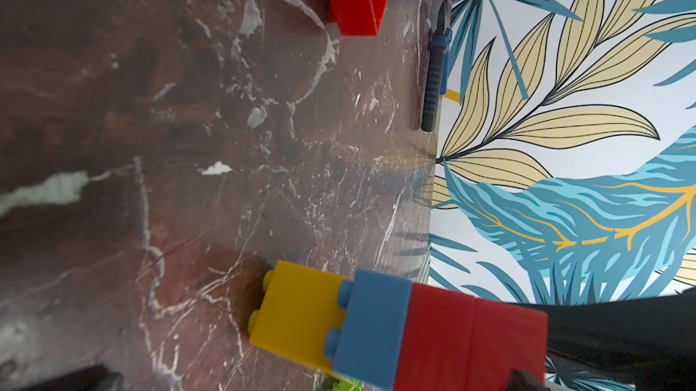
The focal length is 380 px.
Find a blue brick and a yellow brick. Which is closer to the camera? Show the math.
Blue brick: at (378, 295), depth ≈ 12.1 cm
Yellow brick: at (299, 312), depth ≈ 14.1 cm
Compare the depths: 12.1 < 14.1
Closer: blue brick
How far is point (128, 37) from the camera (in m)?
0.089
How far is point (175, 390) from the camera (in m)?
0.118
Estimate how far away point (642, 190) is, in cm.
63.5
